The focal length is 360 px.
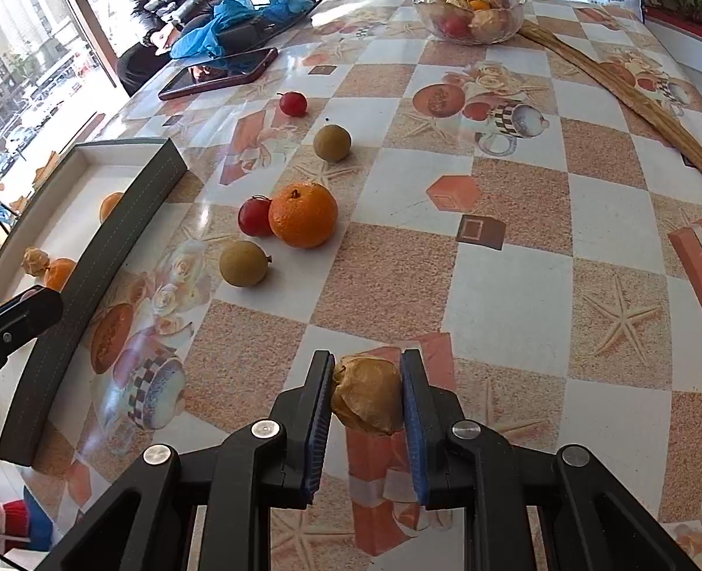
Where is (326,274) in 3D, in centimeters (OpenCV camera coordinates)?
(-1.3, -0.6, 19.1)

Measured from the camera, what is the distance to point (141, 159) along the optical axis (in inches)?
11.35

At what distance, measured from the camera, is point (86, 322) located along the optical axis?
21.2cm

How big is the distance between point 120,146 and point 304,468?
1.159 feet

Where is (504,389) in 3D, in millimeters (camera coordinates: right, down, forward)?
(66, 46, 142)

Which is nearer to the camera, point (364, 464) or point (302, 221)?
point (364, 464)

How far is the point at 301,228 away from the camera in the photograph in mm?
183

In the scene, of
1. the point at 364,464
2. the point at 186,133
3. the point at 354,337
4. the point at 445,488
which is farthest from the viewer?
the point at 186,133

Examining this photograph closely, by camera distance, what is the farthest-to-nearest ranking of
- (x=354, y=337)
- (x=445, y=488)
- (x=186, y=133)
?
(x=186, y=133) > (x=354, y=337) > (x=445, y=488)

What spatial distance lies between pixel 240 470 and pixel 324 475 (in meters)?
0.091

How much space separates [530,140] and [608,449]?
0.645 ft

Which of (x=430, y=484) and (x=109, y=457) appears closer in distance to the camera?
(x=430, y=484)

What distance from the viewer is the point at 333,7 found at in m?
0.430

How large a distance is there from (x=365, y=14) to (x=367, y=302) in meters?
0.429

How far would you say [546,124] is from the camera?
0.706 feet

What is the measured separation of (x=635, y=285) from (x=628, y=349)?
3.7 cm

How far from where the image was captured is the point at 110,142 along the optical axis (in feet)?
0.952

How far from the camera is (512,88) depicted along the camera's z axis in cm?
24.3

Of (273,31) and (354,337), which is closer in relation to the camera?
(354,337)

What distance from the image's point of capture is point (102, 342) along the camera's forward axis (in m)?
0.203

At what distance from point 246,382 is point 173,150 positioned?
0.202m

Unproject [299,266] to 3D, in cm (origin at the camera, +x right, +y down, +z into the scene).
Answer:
(-2.8, -1.0, 19.7)

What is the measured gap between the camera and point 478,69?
0.873 ft
